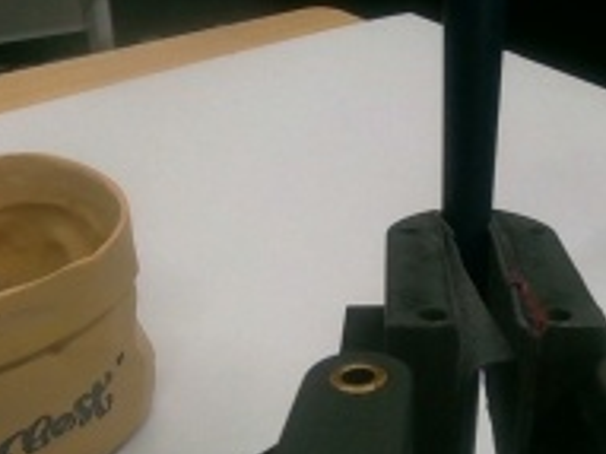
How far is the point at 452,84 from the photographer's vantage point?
83 millimetres

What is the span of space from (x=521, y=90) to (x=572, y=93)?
0.04 meters

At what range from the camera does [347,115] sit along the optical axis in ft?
1.42

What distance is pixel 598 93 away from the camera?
0.49m

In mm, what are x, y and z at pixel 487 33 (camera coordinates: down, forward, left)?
(-23, 80, -22)

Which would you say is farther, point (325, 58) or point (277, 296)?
point (325, 58)

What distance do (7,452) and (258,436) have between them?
7.5 centimetres

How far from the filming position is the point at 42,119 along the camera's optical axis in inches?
15.99

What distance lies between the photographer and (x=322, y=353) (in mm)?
260

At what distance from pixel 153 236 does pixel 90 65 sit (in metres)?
0.25

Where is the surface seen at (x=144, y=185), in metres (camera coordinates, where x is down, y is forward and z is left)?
(-0.020, 0.353, 0.076)

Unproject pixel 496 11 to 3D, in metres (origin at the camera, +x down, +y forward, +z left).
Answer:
(-0.026, 0.079, -0.023)

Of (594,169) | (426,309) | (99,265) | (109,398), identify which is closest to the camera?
(426,309)

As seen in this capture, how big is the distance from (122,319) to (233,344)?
0.07 metres

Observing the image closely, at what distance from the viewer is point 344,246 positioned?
0.32m

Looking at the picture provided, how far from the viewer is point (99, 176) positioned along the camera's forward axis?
0.21 m

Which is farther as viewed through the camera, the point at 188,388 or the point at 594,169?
the point at 594,169

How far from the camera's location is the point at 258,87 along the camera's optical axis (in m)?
0.46

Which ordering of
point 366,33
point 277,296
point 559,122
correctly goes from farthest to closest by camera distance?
point 366,33 → point 559,122 → point 277,296

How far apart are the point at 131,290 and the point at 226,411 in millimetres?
60

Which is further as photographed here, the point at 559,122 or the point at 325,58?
the point at 325,58

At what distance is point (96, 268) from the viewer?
183mm
